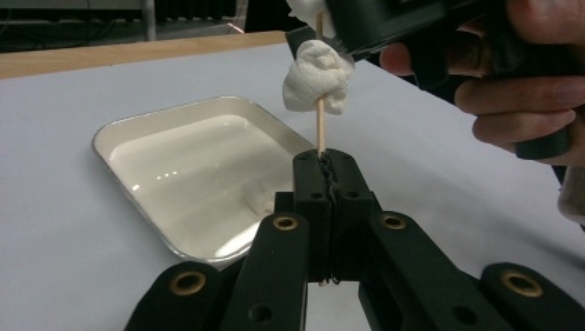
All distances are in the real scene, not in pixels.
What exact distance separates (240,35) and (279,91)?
0.232 m

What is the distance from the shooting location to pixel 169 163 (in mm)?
237

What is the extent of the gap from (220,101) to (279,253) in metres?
0.256

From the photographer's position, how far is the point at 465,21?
0.155 metres

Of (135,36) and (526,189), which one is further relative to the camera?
(135,36)

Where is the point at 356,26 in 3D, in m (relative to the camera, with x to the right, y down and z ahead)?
(0.022, -0.047, 0.100)

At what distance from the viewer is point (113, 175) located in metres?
0.194

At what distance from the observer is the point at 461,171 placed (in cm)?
33.8

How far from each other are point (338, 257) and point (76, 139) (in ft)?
0.798

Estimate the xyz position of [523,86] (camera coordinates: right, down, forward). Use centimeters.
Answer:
(11.7, -4.0, 15.1)

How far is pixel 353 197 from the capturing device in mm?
80

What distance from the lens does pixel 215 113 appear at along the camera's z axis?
29.6 centimetres

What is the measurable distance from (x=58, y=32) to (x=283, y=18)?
1.263 meters

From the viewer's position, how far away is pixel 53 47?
143.9cm

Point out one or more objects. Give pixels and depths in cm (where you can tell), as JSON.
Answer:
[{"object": "tray", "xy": [171, 124], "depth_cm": 26.6}, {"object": "thin wooden skewer", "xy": [319, 130]}]

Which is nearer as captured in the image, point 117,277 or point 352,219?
point 352,219

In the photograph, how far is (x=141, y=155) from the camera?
237 millimetres

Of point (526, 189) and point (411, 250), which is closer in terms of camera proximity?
point (411, 250)
